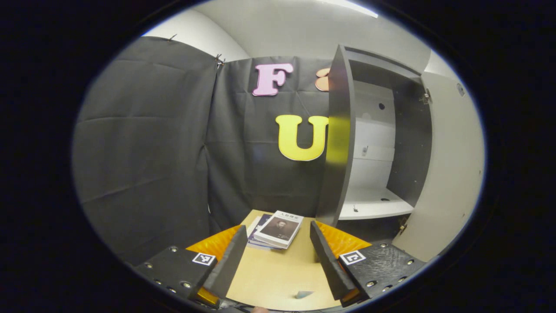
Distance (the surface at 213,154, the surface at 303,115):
734 mm
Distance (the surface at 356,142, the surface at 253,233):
758 mm
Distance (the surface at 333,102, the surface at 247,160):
696 mm
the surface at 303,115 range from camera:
895 mm
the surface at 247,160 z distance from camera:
964 mm
